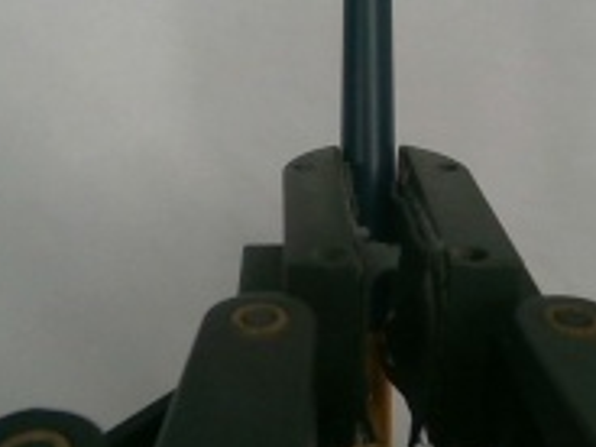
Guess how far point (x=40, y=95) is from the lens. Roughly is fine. 17 cm
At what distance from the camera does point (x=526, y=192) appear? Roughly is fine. 16 cm
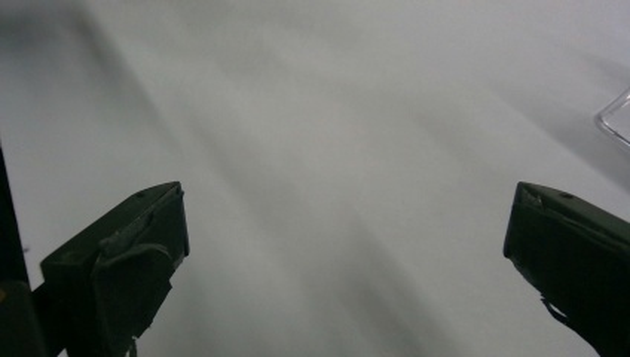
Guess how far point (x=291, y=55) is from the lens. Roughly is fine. 23 cm
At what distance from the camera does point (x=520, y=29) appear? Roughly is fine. 22 cm
